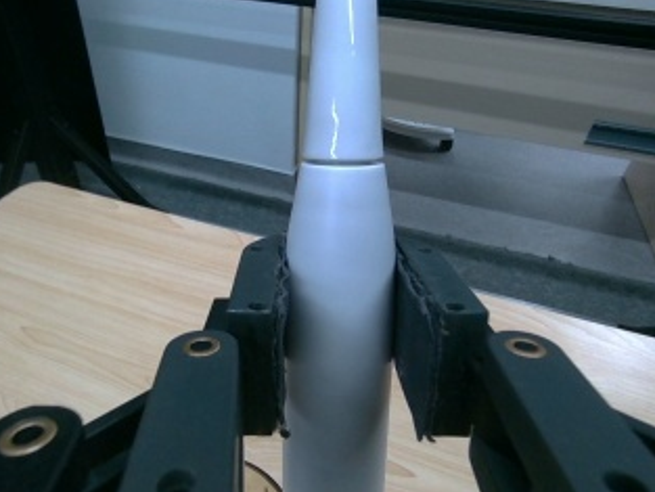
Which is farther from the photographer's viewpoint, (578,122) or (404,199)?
(404,199)

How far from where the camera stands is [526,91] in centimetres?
119.4

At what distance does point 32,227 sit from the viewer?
452 millimetres

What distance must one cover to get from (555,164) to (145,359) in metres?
1.850

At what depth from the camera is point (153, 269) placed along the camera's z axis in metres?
0.423

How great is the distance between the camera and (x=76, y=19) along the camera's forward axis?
3.860 feet

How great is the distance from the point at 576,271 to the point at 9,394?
142.2 centimetres

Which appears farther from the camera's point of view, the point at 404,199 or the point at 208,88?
the point at 404,199

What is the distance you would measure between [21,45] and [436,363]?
1.354 m

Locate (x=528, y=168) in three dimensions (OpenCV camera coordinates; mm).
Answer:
(766, -296, 1786)

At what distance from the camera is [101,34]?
4.396ft

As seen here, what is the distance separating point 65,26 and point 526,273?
4.720ft

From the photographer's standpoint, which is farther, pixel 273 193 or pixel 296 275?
pixel 273 193

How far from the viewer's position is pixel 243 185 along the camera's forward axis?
1573 millimetres

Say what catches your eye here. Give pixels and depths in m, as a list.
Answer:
- handle (337, 204): 0.086 m

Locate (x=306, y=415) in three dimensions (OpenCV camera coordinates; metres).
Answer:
(-0.004, 0.036, 0.096)

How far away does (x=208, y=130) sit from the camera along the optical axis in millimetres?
1473

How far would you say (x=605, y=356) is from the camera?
391 mm
